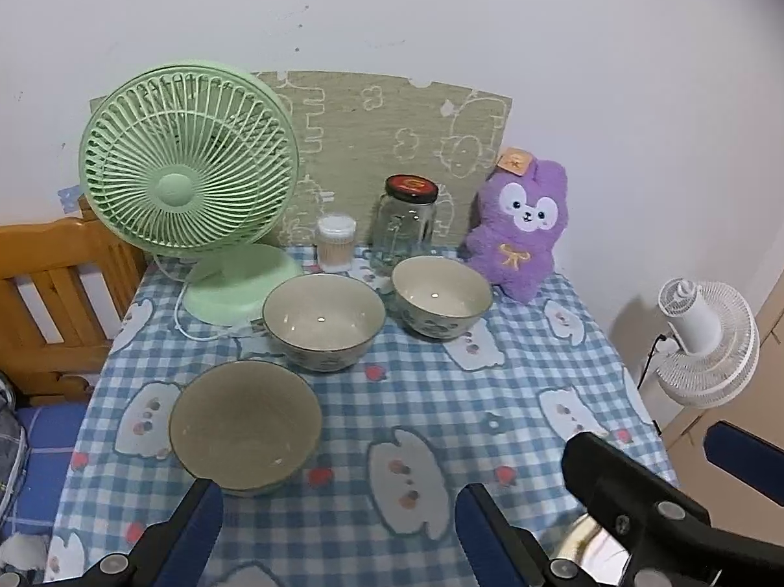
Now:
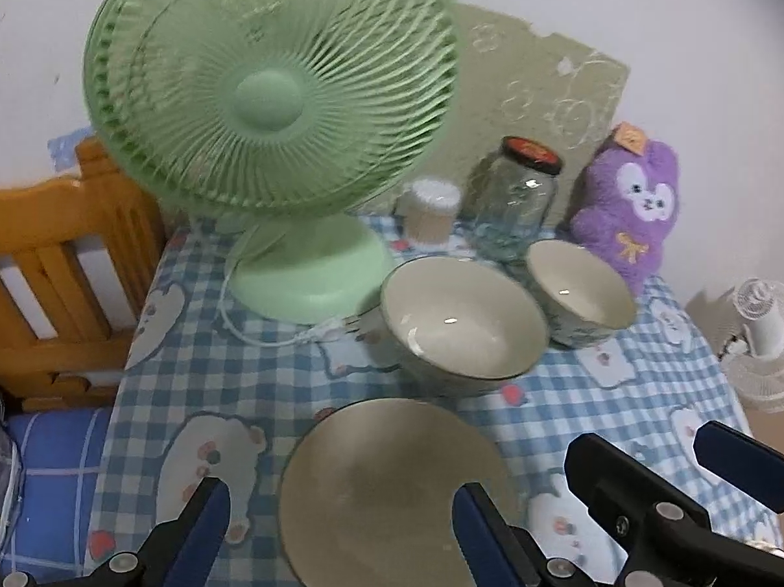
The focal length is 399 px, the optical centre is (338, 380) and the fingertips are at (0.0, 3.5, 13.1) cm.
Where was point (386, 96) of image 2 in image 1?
[244, 183]
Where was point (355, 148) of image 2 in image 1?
[227, 214]
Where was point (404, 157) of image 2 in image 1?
[264, 217]
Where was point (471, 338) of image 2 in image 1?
[337, 331]
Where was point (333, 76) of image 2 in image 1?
[213, 173]
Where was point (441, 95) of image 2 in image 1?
[282, 178]
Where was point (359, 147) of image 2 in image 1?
[230, 213]
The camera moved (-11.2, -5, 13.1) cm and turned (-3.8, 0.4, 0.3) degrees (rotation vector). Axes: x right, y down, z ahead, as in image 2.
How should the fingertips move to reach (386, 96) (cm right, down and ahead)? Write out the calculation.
In image 1: (244, 183)
Lens distortion: too large to triangulate
Depth ≈ 16.2 cm
Right of the camera ≈ 2.4 cm
Down from the camera ≈ -14.3 cm
Offset = (right, down, depth) − fingertips = (2.4, -14.3, 16.2) − (0.0, 3.5, 13.1) = (2.4, -17.8, 3.1) cm
Between the fingers? no
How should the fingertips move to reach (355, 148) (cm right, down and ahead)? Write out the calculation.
In image 1: (227, 214)
Lens distortion: too large to triangulate
Depth ≈ 18.9 cm
Right of the camera ≈ 0.9 cm
Down from the camera ≈ -12.6 cm
Offset = (right, down, depth) − fingertips = (0.9, -12.6, 18.9) − (0.0, 3.5, 13.1) = (0.9, -16.1, 5.8) cm
Between the fingers? no
